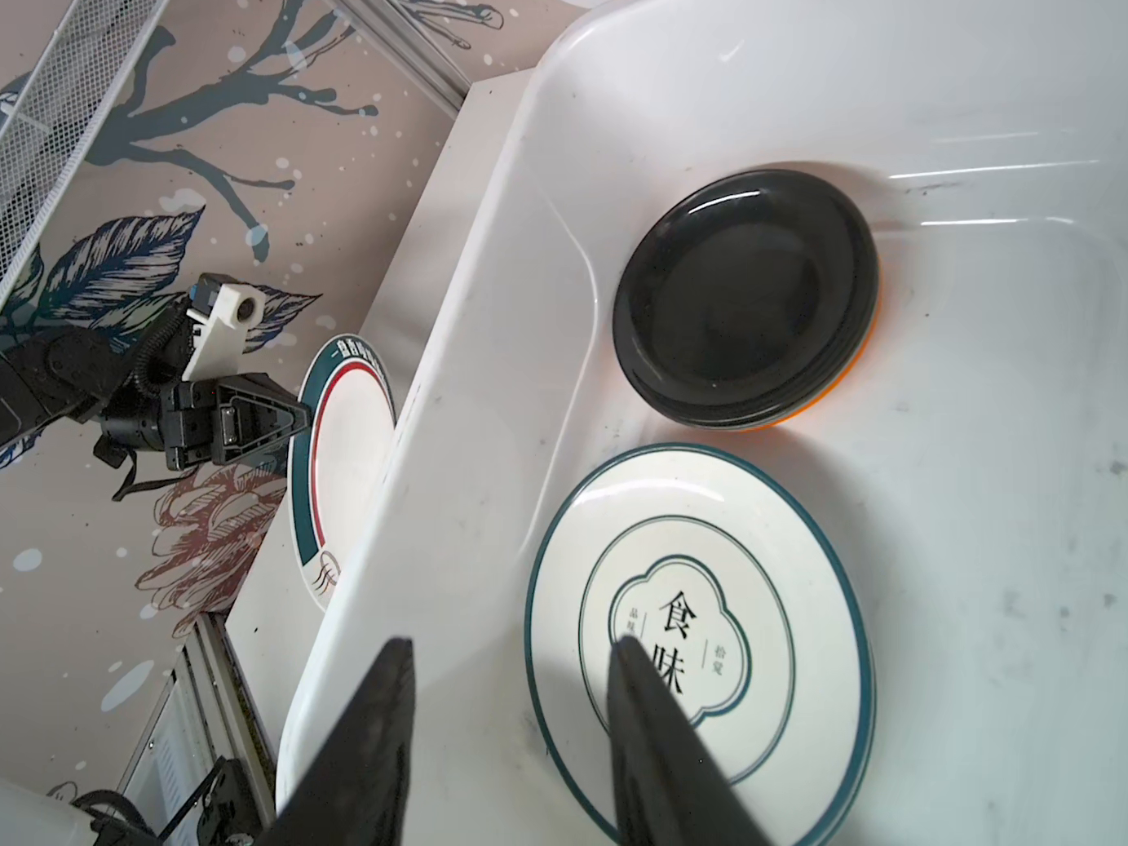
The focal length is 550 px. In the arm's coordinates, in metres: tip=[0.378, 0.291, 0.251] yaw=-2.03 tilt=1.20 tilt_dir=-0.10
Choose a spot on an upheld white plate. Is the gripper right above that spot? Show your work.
Upheld white plate: at (683, 555)
Going straight down, the gripper lands at: (844, 704)
Error right in the picture ~ -0.060 m
Error up in the picture ~ 0.067 m
Picture right, in the arm's axes = (cos(yaw), sin(yaw)) = (cos(-2.03), sin(-2.03)) = (-0.443, -0.896)
Picture up, in the arm's axes = (-sin(yaw), cos(yaw)) = (0.896, -0.443)
Move = error right * picture right + error up * picture up = -0.060 * (-0.443, -0.896) + 0.067 * (0.896, -0.443) = (0.087, 0.024) m
Goal = tip + move = (0.378, 0.291) + (0.087, 0.024) = (0.465, 0.315) m
Length of the move = sqrt(0.087**2 + 0.024**2) = 0.090 m
Lined up (within 0.02 m)? 0.090 >= 0.02, so no
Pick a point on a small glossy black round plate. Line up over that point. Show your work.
Small glossy black round plate: at (749, 280)
Going straight down, the gripper lands at: (844, 704)
Error right in the picture ~ 0.013 m (measured parallel to the ground, though from here the point appears left of the landing spot)
Error up in the picture ~ 0.201 m
Picture right, in the arm's axes = (cos(yaw), sin(yaw)) = (cos(-2.03), sin(-2.03)) = (-0.443, -0.896)
Picture up, in the arm's axes = (-sin(yaw), cos(yaw)) = (0.896, -0.443)
Move = error right * picture right + error up * picture up = 0.013 * (-0.443, -0.896) + 0.201 * (0.896, -0.443) = (0.174, -0.101) m
Goal = tip + move = (0.378, 0.291) + (0.174, -0.101) = (0.552, 0.190) m
Length of the move = sqrt(0.174**2 + (-0.101)**2) = 0.201 m
Lined up before moving (within 0.02 m)? 0.201 >= 0.02, so no
